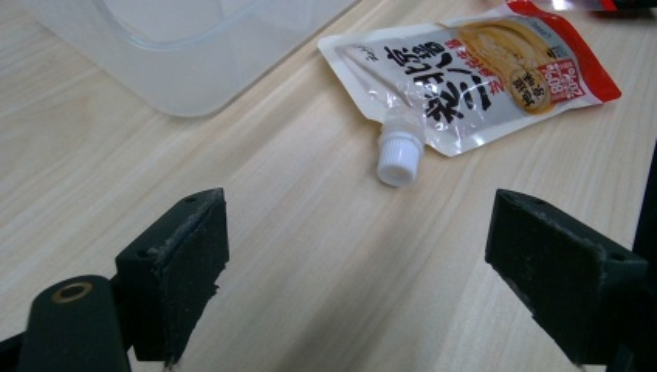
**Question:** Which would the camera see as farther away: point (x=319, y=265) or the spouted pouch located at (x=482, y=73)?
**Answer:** Between point (x=319, y=265) and the spouted pouch located at (x=482, y=73), the greater distance from the camera belongs to the spouted pouch located at (x=482, y=73).

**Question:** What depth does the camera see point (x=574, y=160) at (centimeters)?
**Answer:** Looking through the camera, point (x=574, y=160) is about 18.0 centimeters away.

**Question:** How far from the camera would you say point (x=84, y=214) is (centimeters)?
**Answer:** Seen from the camera, point (x=84, y=214) lies at a depth of 13.7 centimeters.

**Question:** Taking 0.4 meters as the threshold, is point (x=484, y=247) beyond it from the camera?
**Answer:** No

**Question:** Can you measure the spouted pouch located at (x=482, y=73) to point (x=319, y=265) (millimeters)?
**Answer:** The estimated distance from point (x=319, y=265) to the spouted pouch located at (x=482, y=73) is 133 millimeters.

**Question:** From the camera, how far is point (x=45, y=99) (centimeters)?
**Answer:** Along the camera's viewing axis, point (x=45, y=99) is 16.1 centimeters out.

